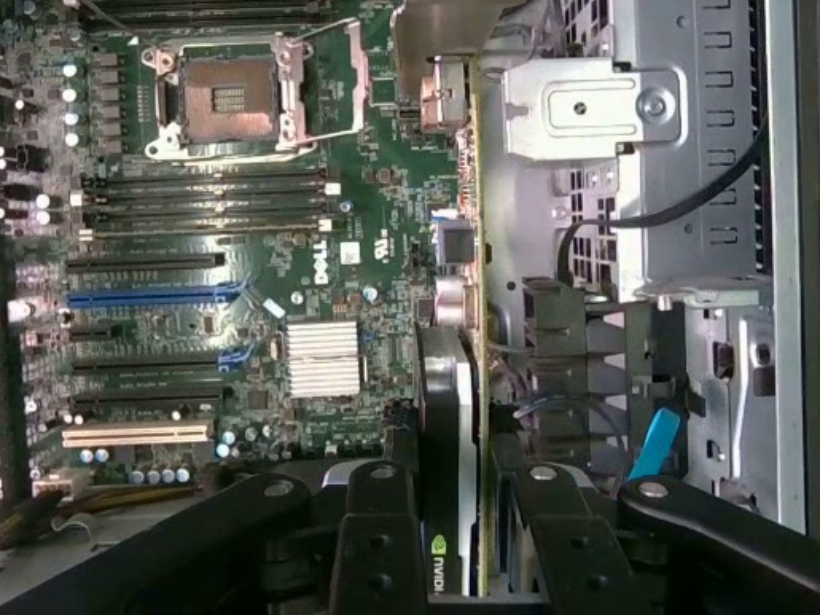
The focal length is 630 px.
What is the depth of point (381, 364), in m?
0.38
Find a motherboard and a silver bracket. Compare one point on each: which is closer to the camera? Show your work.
Motherboard: at (230, 215), depth ≈ 37.6 cm
Silver bracket: at (572, 109), depth ≈ 30.1 cm
Depths: 30.1 < 37.6
Closer: silver bracket
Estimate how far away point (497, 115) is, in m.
0.39
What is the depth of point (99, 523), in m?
0.34
